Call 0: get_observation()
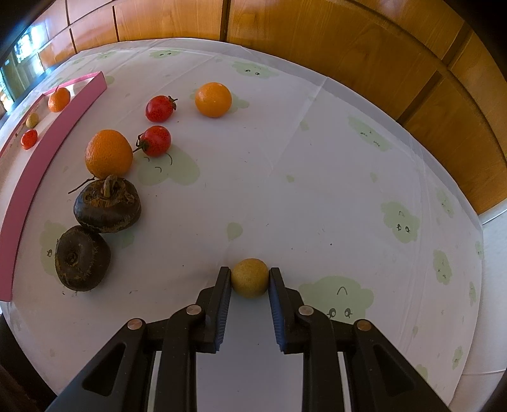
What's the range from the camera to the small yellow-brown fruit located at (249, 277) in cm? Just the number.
11
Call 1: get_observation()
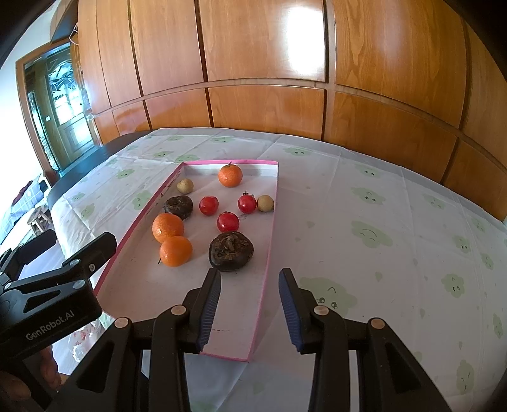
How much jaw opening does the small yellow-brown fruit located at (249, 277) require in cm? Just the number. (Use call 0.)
2
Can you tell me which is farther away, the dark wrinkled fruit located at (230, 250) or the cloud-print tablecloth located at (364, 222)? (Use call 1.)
cloud-print tablecloth
